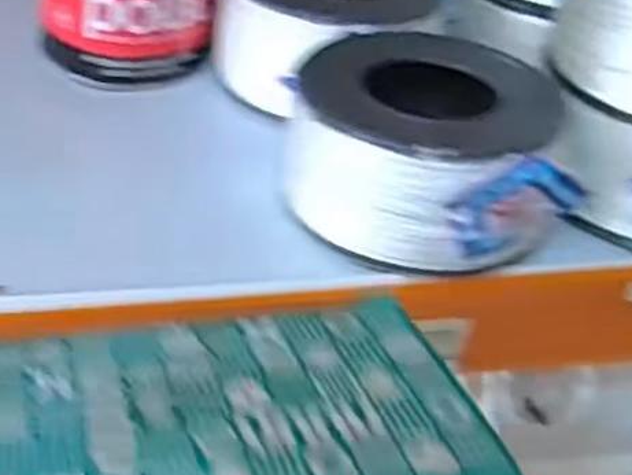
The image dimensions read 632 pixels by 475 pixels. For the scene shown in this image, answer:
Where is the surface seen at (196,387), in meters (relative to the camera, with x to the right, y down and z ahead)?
(-0.020, 0.025, 0.158)

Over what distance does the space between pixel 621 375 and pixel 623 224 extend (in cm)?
14.1

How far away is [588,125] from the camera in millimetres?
302

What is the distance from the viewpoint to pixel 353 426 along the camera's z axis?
0.507 feet

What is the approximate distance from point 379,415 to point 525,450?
0.313 meters

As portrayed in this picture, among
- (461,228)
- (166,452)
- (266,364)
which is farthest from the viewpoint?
(461,228)

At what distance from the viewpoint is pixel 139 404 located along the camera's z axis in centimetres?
15.3

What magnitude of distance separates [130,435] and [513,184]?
15.3 cm

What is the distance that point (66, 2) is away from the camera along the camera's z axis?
351 millimetres

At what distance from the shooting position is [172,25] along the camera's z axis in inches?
14.05

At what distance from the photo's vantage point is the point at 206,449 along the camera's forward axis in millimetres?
145

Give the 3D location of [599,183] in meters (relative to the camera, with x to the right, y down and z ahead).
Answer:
(0.086, -0.017, 0.308)

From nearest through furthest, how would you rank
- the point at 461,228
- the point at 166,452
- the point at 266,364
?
the point at 166,452 < the point at 266,364 < the point at 461,228

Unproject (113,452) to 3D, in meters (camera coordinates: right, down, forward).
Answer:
(-0.030, 0.032, 0.142)

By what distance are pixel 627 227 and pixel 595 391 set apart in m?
0.143

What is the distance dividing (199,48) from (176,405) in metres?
0.244

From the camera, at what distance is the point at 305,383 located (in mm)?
163

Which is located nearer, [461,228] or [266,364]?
[266,364]

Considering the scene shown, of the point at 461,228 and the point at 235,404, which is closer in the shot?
the point at 235,404

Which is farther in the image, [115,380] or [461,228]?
[461,228]

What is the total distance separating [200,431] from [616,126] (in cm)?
19.6

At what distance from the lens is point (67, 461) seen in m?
0.139

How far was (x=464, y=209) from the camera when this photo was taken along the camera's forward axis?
273 millimetres
